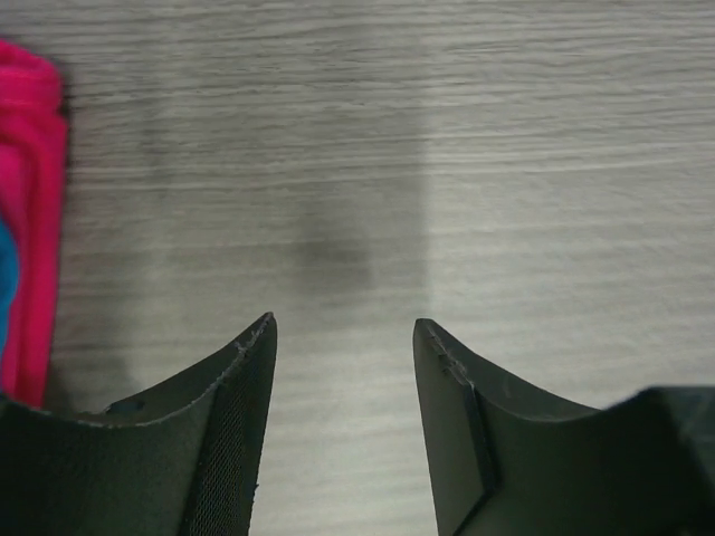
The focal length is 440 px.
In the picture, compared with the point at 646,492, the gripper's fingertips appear higher.
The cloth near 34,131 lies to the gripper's left.
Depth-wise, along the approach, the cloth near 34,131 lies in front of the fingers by 4.2 cm.
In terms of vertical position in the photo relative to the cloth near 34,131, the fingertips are further down.
